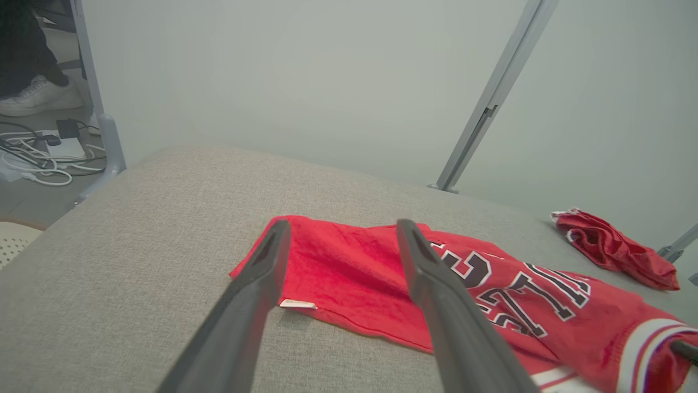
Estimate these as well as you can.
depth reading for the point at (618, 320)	8.7 inches.
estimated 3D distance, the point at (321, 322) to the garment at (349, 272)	2.0 inches.
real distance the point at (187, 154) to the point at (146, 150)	18.0 inches.
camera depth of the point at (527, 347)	9.3 inches.
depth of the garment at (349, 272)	10.3 inches.
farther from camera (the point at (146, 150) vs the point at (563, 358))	The point at (146, 150).
